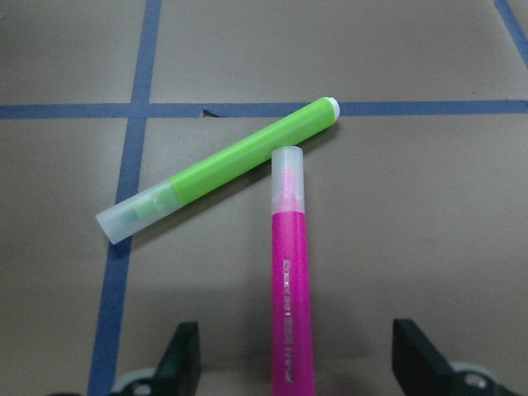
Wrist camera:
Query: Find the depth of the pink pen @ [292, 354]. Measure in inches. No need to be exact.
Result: 6 in
